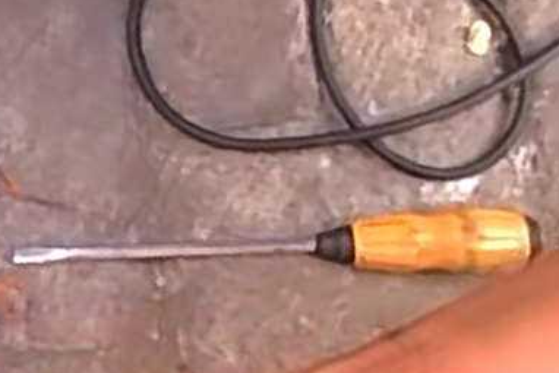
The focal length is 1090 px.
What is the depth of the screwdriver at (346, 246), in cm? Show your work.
Edge pixels: (18, 249), (536, 249)
True span parallel to the image plane ≈ 26.1 cm
Span in pixels = 536 - 18 = 518 px
Depth = focal length × true span / span in pixels = 1090 × 26.1 / 518 = 54.9 cm
